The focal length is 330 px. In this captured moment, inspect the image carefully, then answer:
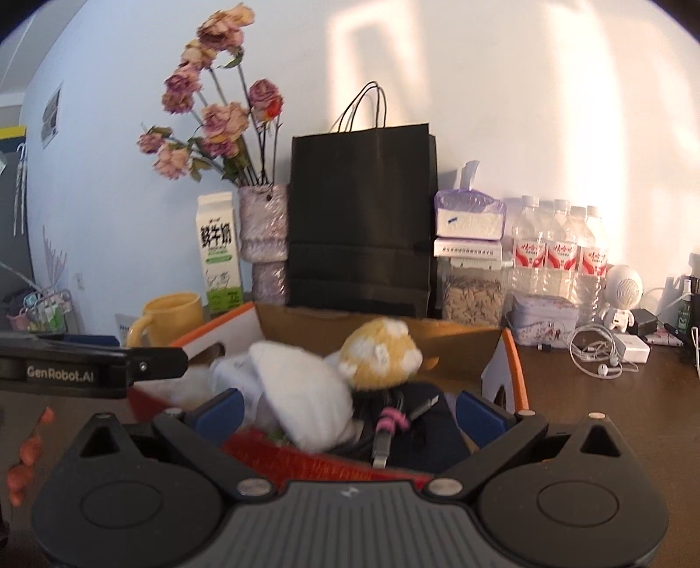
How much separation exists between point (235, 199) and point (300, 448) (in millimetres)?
675

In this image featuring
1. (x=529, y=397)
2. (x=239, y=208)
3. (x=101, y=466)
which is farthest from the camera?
(x=239, y=208)

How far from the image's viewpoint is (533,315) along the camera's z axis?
0.432 meters

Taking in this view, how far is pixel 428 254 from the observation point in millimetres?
484

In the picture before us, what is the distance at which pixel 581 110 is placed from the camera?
0.393 m

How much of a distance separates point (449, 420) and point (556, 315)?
30.0 centimetres

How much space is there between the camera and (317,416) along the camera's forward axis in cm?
24.6

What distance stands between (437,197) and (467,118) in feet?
0.719

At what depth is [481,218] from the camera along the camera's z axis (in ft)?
1.389

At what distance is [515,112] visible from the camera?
1.471 ft

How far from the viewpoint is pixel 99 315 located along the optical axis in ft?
3.929

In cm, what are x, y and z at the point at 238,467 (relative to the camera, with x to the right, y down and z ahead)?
(-2.4, 3.3, 6.1)

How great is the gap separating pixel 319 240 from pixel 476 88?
0.417 m

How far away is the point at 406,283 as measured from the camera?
517 millimetres

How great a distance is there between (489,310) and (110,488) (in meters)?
0.505

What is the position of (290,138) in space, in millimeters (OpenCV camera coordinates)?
(-130, -381, 620)

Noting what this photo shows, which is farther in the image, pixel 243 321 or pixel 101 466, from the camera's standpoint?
pixel 243 321

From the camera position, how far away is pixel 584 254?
44.8 centimetres

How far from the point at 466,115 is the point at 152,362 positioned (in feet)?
1.983

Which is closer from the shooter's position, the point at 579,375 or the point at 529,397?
the point at 529,397

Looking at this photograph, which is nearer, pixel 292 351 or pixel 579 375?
pixel 292 351

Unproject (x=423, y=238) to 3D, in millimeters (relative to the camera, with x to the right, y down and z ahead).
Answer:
(110, -117, 480)

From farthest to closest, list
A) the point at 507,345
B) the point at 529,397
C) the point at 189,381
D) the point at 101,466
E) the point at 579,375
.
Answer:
the point at 579,375
the point at 529,397
the point at 507,345
the point at 189,381
the point at 101,466
